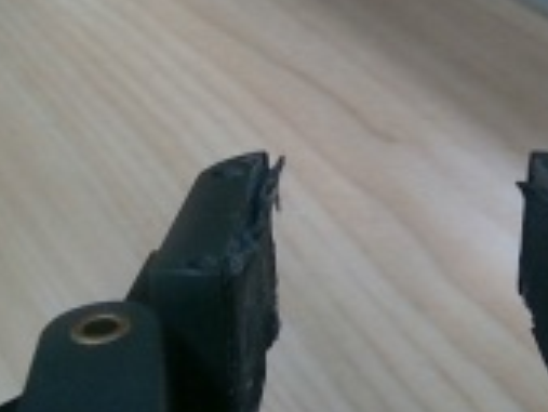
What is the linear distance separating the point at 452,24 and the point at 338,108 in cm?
4.2

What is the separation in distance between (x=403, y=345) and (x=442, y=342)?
0.034 feet

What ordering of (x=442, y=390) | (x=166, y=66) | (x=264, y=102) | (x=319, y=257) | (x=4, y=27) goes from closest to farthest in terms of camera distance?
(x=442, y=390) < (x=319, y=257) < (x=264, y=102) < (x=166, y=66) < (x=4, y=27)

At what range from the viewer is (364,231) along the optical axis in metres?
0.20

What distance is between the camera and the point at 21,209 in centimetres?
26.0

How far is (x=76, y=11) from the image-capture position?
0.27 m

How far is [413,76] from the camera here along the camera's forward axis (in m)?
0.20

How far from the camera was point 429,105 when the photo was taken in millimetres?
198

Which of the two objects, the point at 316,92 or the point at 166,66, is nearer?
the point at 316,92

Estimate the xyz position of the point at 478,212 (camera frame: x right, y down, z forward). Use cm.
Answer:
(5.5, 0.2, 18.4)

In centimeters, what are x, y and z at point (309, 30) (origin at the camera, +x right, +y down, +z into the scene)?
(1.2, -5.6, 22.3)

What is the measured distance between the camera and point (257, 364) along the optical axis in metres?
0.09

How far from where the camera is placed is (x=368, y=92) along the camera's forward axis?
208 millimetres

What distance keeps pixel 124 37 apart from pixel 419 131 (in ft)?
0.39

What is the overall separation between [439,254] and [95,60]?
0.15 m

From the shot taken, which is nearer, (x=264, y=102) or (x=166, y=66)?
(x=264, y=102)

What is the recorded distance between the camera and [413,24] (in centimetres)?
20.7

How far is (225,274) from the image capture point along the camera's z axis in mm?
74

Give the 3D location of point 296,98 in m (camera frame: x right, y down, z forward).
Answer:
(0.008, -0.033, 0.219)

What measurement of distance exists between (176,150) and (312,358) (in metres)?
0.08

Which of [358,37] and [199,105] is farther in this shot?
[199,105]

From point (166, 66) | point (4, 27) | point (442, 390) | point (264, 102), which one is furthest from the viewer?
point (4, 27)
